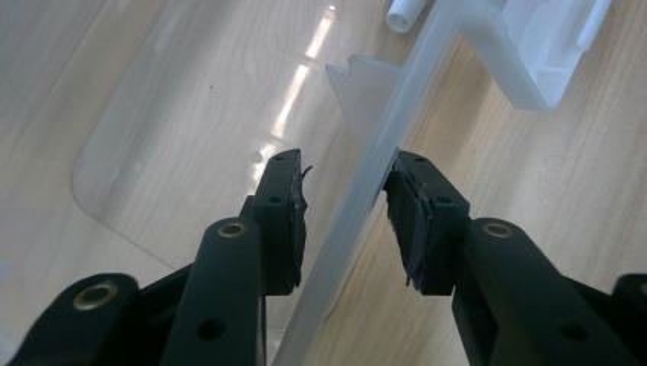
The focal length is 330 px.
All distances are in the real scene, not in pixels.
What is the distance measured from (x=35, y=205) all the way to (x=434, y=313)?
0.765 feet

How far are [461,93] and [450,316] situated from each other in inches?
4.18

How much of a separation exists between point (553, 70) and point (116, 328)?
133 millimetres

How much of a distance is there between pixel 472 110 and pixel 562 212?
0.201 ft

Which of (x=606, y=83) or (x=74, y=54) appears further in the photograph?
(x=74, y=54)

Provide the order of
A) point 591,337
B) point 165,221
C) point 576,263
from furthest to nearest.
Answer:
point 165,221, point 576,263, point 591,337

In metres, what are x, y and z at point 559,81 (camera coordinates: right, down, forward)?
(0.075, -0.033, 0.105)

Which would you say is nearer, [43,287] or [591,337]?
[591,337]

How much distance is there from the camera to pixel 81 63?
21.0 cm

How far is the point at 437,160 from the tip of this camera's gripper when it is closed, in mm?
68

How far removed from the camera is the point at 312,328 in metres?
0.088

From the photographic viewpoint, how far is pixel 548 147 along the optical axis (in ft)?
0.501

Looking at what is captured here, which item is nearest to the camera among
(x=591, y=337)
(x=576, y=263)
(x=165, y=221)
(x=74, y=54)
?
(x=591, y=337)

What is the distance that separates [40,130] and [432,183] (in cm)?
24.1

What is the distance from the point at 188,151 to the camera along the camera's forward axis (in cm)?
18.5

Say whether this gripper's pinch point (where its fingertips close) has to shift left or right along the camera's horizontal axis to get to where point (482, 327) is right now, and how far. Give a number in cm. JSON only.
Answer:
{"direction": "right", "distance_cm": 2.4}

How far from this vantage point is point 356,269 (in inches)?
6.21

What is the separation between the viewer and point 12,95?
21.5cm

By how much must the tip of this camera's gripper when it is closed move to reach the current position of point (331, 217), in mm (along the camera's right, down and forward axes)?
(-6, 15, 53)

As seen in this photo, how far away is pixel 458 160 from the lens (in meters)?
0.159

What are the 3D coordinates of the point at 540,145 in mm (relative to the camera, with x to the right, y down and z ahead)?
(101, -18, 153)

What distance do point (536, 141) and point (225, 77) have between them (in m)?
0.165

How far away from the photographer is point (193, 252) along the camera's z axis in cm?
17.4

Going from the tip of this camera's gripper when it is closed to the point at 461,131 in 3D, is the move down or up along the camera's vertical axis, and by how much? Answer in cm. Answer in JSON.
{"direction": "up", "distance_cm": 2.7}

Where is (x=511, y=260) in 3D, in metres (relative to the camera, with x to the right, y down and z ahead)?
(0.037, 0.015, 0.066)

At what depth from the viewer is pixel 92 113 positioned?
201mm

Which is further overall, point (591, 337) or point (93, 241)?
point (93, 241)
